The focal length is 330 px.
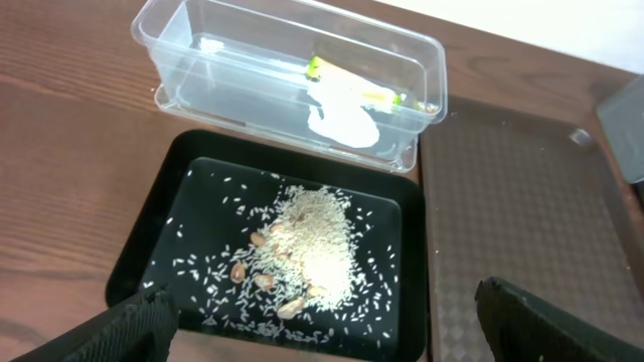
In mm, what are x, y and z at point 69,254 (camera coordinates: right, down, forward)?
(-235, 68, 298)

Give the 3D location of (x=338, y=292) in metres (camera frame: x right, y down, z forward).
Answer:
(0.014, 0.111, 0.328)

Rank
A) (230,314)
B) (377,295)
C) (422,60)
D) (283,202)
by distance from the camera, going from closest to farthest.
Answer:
(230,314), (377,295), (283,202), (422,60)

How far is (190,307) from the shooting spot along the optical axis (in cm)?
29.6

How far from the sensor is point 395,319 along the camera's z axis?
32.9 centimetres

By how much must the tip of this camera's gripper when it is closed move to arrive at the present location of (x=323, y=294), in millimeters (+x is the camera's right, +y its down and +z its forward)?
(0, 78, 228)

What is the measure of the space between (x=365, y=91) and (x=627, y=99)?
430 millimetres

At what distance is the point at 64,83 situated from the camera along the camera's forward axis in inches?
14.93

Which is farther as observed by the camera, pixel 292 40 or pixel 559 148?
pixel 559 148

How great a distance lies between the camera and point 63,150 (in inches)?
13.49

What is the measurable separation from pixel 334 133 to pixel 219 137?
0.13 metres

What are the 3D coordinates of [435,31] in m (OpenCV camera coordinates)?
(0.194, -0.262, 0.568)

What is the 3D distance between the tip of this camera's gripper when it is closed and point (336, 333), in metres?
0.24

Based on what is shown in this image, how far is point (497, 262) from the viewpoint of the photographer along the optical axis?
14.97 inches

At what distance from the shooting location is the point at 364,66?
17.09 inches

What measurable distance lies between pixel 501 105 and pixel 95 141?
22.04 inches

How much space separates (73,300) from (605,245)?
0.60m

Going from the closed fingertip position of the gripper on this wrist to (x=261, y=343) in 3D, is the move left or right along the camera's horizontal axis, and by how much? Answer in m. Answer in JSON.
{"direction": "left", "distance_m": 0.056}

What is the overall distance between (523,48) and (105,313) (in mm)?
729

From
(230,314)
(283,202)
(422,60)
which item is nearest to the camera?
(230,314)

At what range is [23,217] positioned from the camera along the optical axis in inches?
12.00

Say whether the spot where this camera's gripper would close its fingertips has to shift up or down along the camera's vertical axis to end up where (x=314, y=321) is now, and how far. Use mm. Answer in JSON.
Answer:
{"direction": "down", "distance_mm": 99}

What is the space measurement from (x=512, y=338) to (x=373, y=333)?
269 millimetres

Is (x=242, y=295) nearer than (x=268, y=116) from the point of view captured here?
Yes

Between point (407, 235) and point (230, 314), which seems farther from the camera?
point (407, 235)

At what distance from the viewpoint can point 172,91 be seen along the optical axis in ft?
1.21

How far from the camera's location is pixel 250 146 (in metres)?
0.35
